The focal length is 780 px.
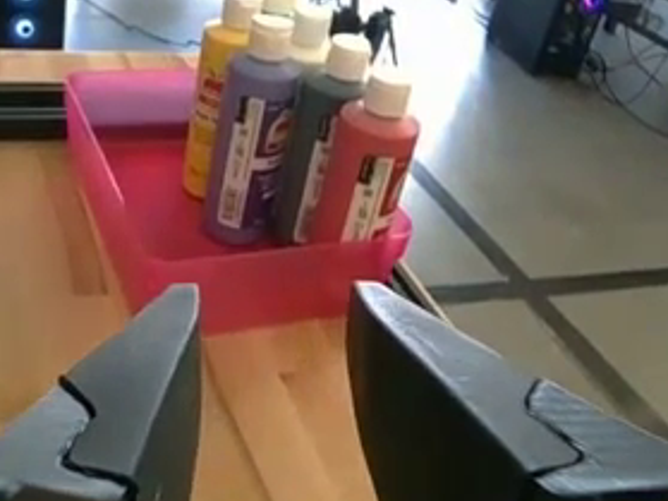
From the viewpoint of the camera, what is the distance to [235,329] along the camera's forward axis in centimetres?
49.4

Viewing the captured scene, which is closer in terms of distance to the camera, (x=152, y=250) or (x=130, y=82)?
(x=152, y=250)

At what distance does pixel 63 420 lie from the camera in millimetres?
66

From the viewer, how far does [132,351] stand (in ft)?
0.267

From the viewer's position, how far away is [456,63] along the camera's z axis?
11.188 ft

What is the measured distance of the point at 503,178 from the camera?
2.606 meters

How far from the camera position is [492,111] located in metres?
3.033

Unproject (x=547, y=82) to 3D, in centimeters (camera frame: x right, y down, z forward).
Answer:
(88.7, -71.5, 341.5)

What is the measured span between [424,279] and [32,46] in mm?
1320

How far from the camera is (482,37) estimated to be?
12.314ft

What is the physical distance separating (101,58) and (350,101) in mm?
396

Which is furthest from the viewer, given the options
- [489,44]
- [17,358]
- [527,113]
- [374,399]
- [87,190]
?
[489,44]

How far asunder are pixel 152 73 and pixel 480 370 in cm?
59.7

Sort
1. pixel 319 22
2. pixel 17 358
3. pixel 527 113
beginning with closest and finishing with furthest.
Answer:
pixel 17 358
pixel 319 22
pixel 527 113

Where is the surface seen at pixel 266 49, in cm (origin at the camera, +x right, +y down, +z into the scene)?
(-4.4, -13.0, 49.7)

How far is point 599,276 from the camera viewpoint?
7.385 ft

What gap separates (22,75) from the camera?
69.4 cm

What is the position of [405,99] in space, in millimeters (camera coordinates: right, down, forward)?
(41, -89, 464)

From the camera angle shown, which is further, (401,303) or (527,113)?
(527,113)

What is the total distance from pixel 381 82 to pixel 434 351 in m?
0.387

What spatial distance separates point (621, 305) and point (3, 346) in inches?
76.73

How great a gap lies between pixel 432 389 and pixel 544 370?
1868 millimetres

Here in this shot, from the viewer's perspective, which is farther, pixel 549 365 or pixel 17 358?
pixel 549 365
